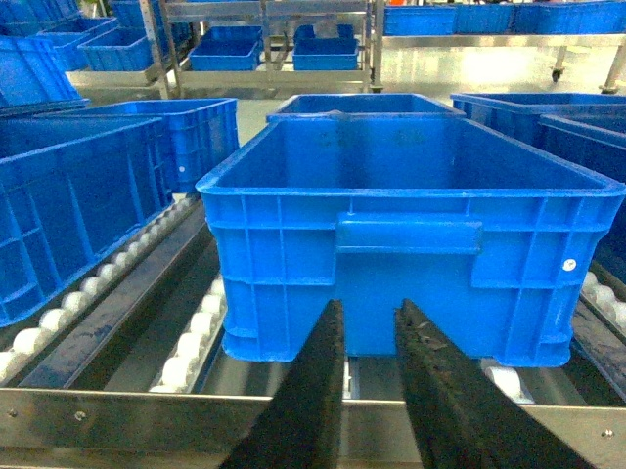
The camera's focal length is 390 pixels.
What's the sideways correction so the jaws line up with the blue bin at (411,234) in centimeters? Number only. Use signs: + is left.
-5.1
Estimate how far the white rollers at (192,343) sits to the left or right of the gripper tips. (Unit: centimeters) Number only. Use signs: + is left.
14.1
In the gripper's frame of reference, is the white rollers at (192,343) up or down from the jaws' axis, and how much in centimeters? Number only. Positive means up.
-21.1
gripper pushed 47 cm where it points... still short of the white rollers at (192,343)? True or false?
false
